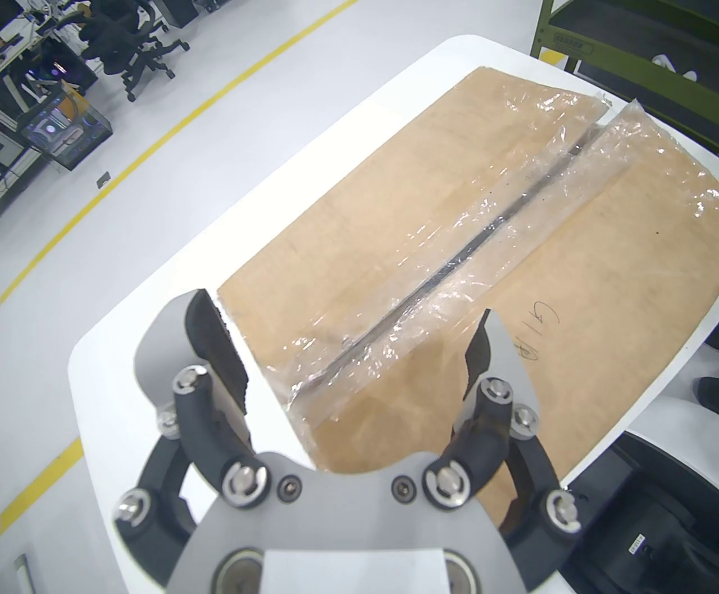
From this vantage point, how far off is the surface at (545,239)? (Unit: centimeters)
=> Estimated at 17.1 centimeters.
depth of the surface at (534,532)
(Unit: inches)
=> Approximately 2.4 inches.
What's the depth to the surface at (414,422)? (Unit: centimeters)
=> The camera is 15.6 centimeters from the surface at (414,422).
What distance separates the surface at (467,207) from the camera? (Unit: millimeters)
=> About 190 millimeters from the camera.
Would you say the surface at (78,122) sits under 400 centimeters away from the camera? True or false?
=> True
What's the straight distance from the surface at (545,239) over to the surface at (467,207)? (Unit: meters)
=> 0.055 meters or so.
